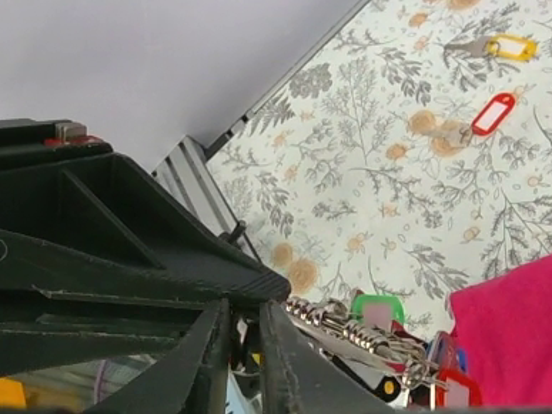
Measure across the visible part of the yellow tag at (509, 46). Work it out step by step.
Actual size: about 4.6 cm
Edges: (489, 42), (535, 52)
Size in the image = sqrt((535 - 489)^2 + (52 - 42)^2) = 47 px
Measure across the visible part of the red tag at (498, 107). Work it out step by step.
Actual size: about 4.8 cm
Edges: (476, 133), (510, 94)
Size in the image = sqrt((510 - 476)^2 + (133 - 94)^2) = 52 px
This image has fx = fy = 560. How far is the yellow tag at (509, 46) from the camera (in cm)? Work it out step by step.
Distance from the camera = focal length * actual size / size in the image = 560 * 4.6 / 47 = 54.8 cm
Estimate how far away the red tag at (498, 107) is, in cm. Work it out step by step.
Distance from the camera = focal length * actual size / size in the image = 560 * 4.8 / 52 = 51.7 cm
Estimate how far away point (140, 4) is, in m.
0.668
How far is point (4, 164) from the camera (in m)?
0.160
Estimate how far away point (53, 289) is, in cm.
14.2
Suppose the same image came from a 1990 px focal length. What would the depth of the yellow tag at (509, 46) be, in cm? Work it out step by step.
Distance from the camera = focal length * actual size / size in the image = 1990 * 4.6 / 47 = 194.8 cm
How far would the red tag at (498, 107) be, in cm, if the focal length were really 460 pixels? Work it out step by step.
Distance from the camera = focal length * actual size / size in the image = 460 * 4.8 / 52 = 42.5 cm
